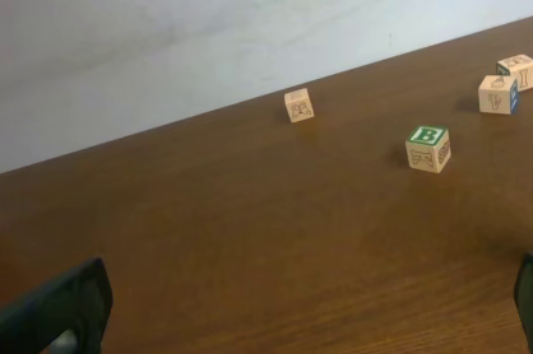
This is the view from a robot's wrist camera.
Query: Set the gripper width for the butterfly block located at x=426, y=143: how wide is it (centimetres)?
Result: 3.9 cm
